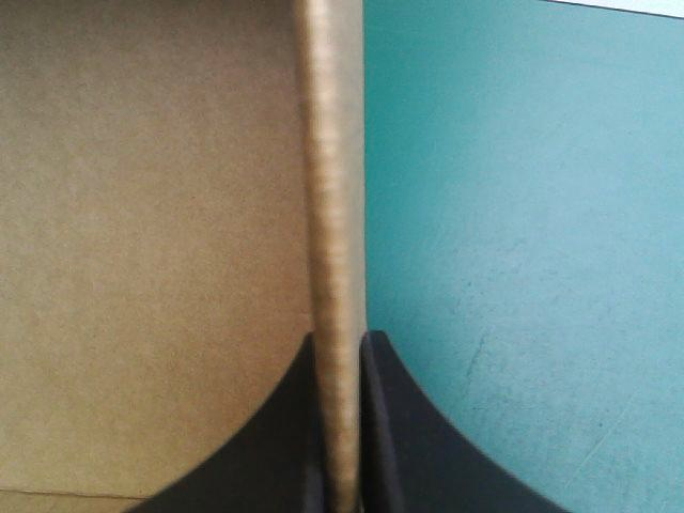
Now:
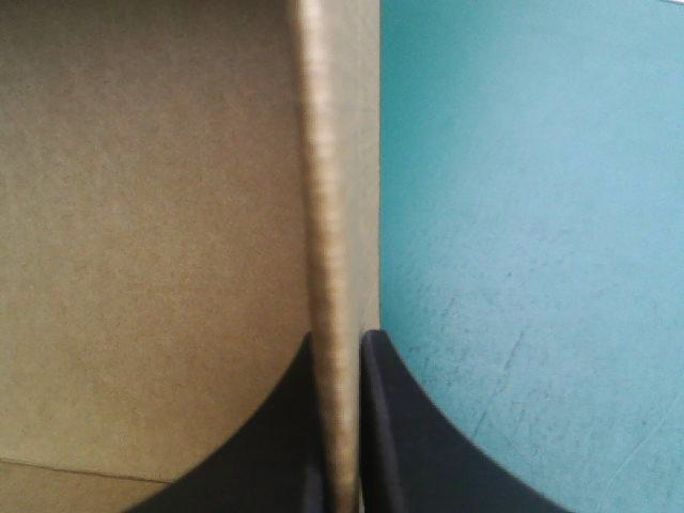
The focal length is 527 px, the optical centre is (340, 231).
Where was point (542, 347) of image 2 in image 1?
[501, 354]
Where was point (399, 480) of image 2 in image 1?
on the gripper
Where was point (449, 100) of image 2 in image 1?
[412, 121]
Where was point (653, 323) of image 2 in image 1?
[608, 327]
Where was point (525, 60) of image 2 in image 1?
[483, 79]
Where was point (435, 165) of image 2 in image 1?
[399, 183]
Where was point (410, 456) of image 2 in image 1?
on the gripper
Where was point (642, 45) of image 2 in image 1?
[595, 59]
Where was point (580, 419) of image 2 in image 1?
[538, 422]
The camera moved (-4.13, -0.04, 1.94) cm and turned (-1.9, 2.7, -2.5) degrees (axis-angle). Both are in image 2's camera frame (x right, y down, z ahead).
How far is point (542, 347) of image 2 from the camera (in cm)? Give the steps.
Match in image 1: (501, 354)
Lens distortion: small
Without the rotation = (501, 354) rotated by (1.9, -2.7, 2.5) degrees = (468, 340)
Parallax in x = 468 - 542 = -74 px
Pixels from centre = 468 - 340 = 128 px
Depth = (focal length × move right - pixels from centre × move ahead) / parallax = (527 × (-4.13) - 128 × 1.94) / (-74) = (-2176.51 - 248.32) / (-74) = -2424.83 / (-74) = 32.8 cm
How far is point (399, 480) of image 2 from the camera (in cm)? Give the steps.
Match in image 1: it moves with the camera, so can't triangulate
Estimated depth ≈ 6.6 cm
